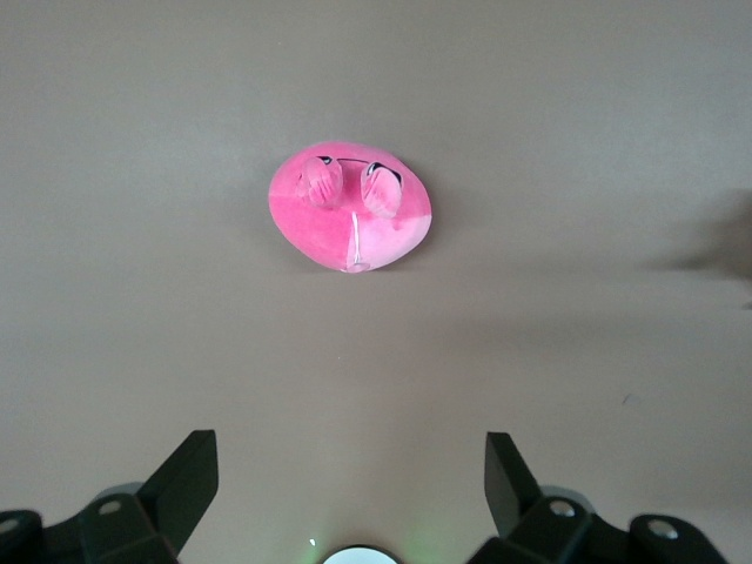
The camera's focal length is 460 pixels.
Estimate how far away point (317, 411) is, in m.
0.664
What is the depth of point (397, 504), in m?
0.686
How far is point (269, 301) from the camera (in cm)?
63.7
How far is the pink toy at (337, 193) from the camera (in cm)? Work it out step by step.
Actual size ≈ 16.1 cm
Opposite edges: (297, 153), (400, 256)
Apparent size = √((400 − 297)² + (256 − 153)²) = 146 px
Distance from the camera = focal length × actual size / apparent size = 460 × 16.1 / 146 = 50.7 cm
